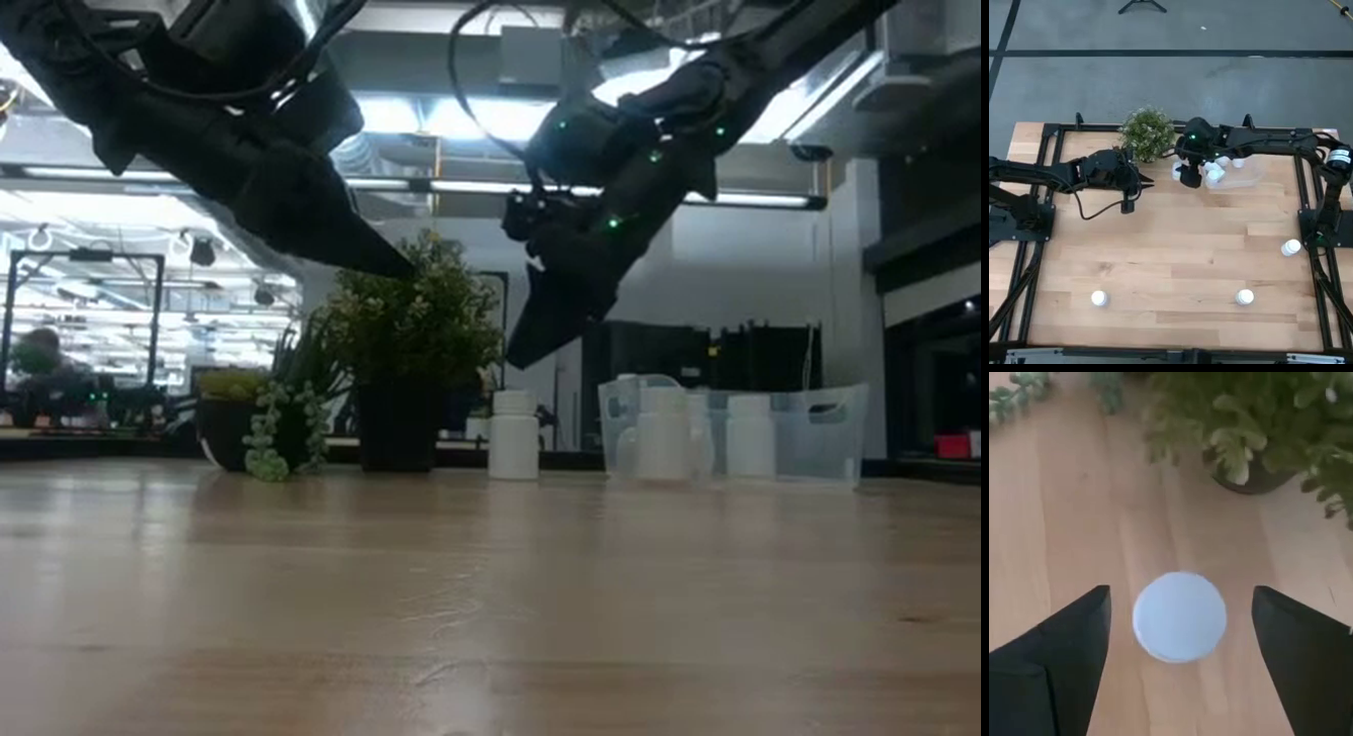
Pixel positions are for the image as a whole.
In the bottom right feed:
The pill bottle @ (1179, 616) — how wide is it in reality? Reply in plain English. The span of the pill bottle @ (1179, 616) from edge to edge is 37 mm.
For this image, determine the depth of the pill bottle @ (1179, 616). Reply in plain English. The distance between the lens and the pill bottle @ (1179, 616) is 130 mm.
